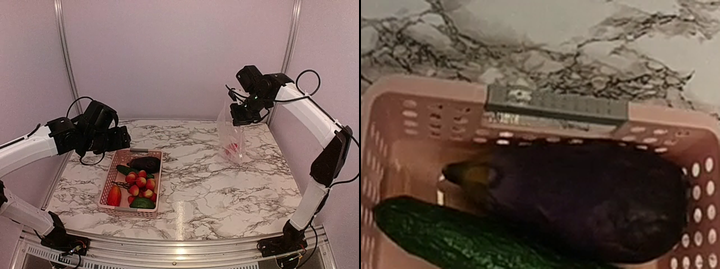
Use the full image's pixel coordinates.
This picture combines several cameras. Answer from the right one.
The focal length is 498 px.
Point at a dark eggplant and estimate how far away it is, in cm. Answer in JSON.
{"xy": [582, 197], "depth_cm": 27.1}
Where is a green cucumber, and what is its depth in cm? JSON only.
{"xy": [482, 244], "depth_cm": 26.6}
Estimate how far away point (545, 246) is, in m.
0.282
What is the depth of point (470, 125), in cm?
29.0
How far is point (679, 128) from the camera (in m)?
0.285
